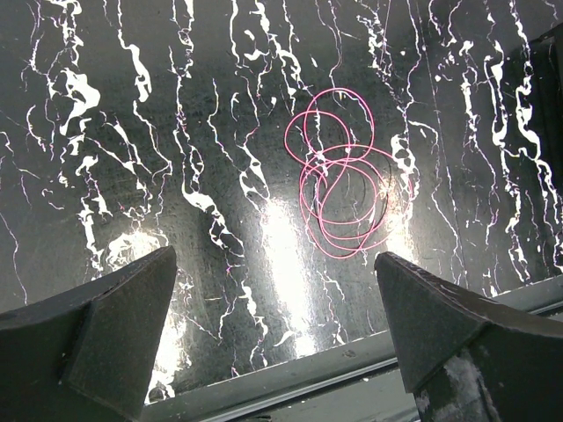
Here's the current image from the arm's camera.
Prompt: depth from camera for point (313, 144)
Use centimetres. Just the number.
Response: 34.7

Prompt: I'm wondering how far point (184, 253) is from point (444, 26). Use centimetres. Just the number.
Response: 37.3

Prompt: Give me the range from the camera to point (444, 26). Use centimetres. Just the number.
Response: 37.9

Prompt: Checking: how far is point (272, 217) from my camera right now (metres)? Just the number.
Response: 0.338

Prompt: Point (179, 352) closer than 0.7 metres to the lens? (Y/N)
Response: Y

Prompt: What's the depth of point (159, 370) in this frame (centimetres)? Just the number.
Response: 31.6

